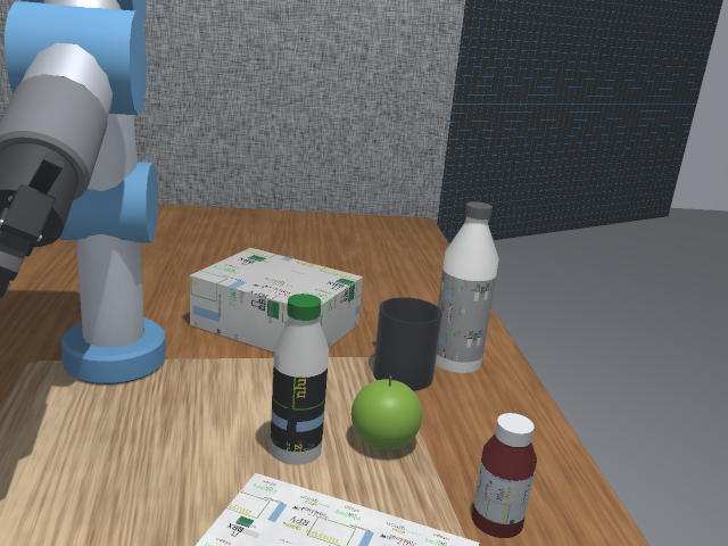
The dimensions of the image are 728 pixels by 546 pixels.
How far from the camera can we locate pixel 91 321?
2.477 feet

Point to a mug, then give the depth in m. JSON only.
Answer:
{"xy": [407, 341], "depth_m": 0.776}

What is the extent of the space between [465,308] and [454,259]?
6.1cm

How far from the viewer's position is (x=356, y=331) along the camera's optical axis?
934mm

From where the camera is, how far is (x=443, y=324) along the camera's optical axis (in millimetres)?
842

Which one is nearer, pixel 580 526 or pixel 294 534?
pixel 294 534

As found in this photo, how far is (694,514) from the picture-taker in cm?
202.3

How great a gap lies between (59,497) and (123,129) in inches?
13.58

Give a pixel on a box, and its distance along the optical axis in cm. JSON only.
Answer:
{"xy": [262, 292], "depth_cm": 84.7}

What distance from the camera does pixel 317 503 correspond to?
0.608 m

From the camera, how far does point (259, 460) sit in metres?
0.658

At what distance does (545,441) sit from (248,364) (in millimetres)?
349

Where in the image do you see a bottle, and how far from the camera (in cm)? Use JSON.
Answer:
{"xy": [505, 478], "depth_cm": 56.7}

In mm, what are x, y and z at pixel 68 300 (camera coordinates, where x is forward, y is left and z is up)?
(947, 404, -38)

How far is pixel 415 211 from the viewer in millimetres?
1464

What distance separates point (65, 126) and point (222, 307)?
0.414 m

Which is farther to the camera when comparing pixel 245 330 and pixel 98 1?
pixel 245 330

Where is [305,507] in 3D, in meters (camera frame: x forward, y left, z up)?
(0.601, 0.051, -0.204)

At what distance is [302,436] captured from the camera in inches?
25.37

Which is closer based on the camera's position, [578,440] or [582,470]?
[582,470]
